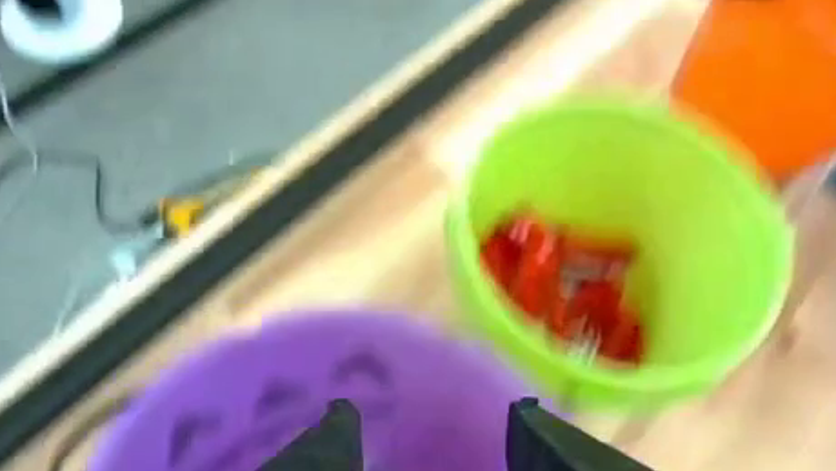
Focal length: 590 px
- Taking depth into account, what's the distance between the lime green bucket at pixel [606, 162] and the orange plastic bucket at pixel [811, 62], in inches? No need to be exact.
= 5
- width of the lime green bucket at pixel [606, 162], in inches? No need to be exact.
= 6
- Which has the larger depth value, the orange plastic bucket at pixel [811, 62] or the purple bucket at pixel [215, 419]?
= orange plastic bucket
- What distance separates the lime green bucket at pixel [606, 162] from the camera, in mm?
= 313
